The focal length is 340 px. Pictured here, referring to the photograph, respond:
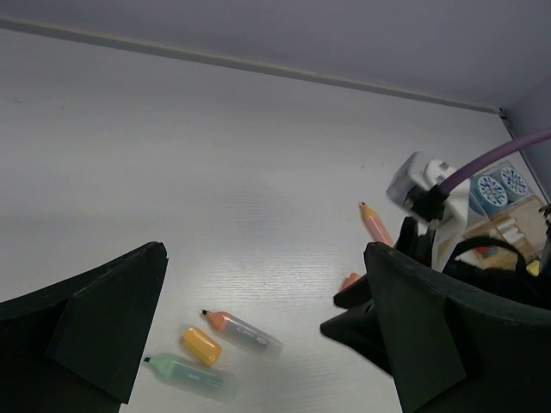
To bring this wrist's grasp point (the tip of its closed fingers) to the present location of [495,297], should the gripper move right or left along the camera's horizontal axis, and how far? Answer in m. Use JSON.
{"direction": "right", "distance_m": 0.061}

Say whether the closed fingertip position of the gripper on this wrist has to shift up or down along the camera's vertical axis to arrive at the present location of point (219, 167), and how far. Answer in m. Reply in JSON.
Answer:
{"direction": "up", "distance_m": 0.080}

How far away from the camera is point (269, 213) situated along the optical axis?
0.48 metres

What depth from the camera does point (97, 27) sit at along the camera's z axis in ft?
1.78

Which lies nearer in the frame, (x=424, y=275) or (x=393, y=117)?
(x=424, y=275)

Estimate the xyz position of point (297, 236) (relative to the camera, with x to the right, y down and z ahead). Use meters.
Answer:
(0.028, 0.035, 0.479)

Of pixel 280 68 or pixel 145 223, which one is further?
pixel 280 68

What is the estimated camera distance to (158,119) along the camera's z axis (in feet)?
1.62

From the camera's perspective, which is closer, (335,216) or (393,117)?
(335,216)

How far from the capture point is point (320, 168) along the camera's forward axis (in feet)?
1.81

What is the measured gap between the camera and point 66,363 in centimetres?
8.2

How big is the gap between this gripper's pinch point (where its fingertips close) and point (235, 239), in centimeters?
30.0

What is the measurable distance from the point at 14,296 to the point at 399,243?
375 millimetres

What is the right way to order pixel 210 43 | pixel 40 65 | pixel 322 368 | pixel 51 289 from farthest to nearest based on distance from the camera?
pixel 210 43 > pixel 40 65 > pixel 322 368 > pixel 51 289

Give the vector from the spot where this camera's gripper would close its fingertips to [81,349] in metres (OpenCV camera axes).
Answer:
(-0.046, 0.021, -0.061)

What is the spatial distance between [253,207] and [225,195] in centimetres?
4.3

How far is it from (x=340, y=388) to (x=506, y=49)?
2.432ft

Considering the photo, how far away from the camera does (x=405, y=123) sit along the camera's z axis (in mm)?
685

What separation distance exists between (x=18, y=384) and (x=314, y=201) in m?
0.46

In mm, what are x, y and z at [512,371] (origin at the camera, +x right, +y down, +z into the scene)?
(42, 28, 59)

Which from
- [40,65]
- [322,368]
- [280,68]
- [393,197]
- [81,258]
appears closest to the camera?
[393,197]

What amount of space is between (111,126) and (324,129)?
34.1 cm

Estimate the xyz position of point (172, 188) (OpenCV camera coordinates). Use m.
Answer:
(-0.141, -0.031, 0.450)

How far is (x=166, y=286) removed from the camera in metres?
0.39

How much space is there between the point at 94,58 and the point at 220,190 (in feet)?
0.95

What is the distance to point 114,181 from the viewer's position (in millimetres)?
428

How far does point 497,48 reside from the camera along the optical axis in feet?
2.26
